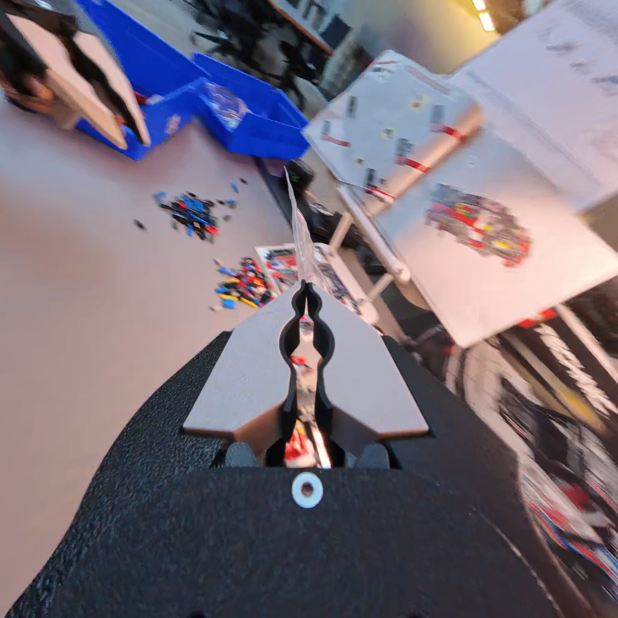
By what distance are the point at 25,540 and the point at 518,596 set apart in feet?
0.978

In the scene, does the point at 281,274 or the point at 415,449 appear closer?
the point at 415,449

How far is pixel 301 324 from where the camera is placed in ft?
1.455

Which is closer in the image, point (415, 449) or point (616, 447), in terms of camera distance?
point (415, 449)

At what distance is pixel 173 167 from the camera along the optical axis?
490mm

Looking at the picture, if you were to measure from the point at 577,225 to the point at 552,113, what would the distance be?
0.527ft

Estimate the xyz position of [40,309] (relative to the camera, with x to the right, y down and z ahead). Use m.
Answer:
(-0.271, 0.000, 0.261)

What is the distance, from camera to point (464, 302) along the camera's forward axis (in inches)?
13.80

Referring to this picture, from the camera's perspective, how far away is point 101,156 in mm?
413

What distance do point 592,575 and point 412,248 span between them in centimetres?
45.2

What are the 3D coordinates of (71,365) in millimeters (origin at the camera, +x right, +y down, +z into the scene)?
(-229, 55, 250)

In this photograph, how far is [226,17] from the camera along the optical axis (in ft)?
8.700

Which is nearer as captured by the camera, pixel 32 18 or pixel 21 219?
pixel 32 18

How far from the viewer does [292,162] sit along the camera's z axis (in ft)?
2.180

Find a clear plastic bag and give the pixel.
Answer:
(301,234)

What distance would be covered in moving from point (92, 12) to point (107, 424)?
2.371ft

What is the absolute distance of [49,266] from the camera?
11.30 inches

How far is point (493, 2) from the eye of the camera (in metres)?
3.508
